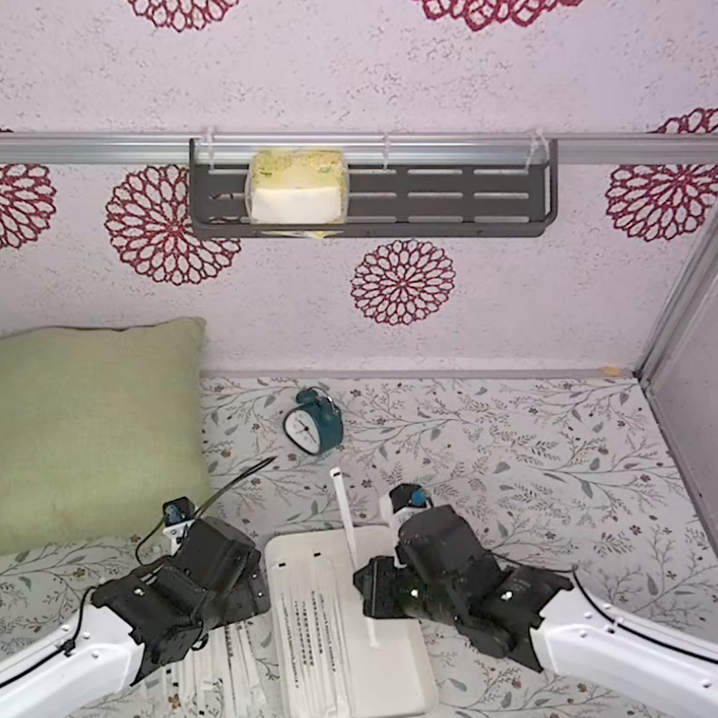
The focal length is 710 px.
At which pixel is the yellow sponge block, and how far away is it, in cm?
(304, 192), 92.4 cm
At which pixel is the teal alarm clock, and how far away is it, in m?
(315, 424), 1.082 m
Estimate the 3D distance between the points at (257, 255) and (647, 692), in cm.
82.2
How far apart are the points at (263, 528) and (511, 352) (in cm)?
56.9
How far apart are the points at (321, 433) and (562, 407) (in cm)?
43.5
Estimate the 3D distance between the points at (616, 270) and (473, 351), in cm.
26.0
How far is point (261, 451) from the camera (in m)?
1.14
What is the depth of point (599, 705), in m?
0.88
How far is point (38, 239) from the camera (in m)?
1.07
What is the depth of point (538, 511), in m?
1.07
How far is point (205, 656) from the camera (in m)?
0.91
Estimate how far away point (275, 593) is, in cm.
97.3
